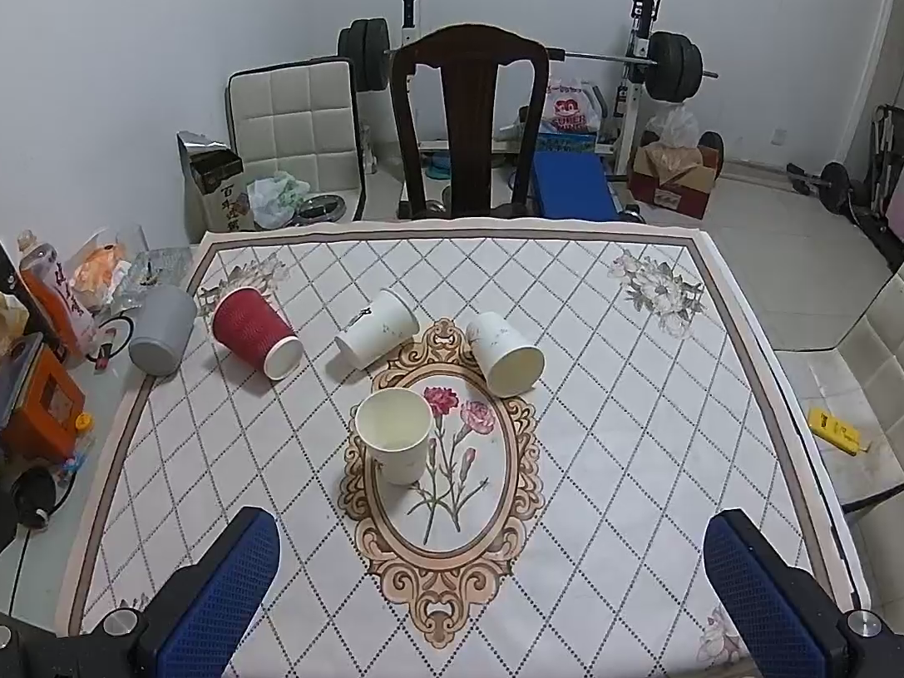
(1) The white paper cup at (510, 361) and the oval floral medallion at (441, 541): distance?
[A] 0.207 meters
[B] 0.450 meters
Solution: A
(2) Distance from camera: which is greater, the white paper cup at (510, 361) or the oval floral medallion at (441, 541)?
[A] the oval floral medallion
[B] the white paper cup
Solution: B
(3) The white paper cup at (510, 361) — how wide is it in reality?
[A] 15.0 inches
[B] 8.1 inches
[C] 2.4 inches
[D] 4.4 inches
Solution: C
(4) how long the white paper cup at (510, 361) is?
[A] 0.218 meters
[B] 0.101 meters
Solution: B
